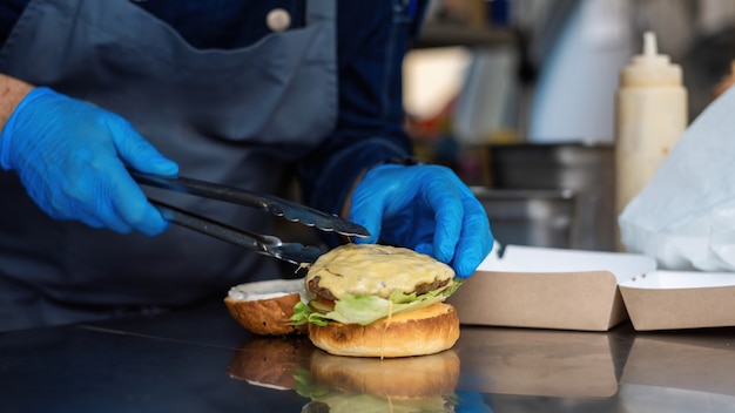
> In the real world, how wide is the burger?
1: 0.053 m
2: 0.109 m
2
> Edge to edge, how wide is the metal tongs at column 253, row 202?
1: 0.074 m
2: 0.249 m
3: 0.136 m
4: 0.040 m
4
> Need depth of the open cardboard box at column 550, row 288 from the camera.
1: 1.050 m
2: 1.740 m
1
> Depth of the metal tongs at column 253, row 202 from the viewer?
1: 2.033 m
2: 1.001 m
2
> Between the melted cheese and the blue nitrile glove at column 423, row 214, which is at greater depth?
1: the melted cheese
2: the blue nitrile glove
2
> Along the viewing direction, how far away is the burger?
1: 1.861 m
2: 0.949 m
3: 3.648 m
2
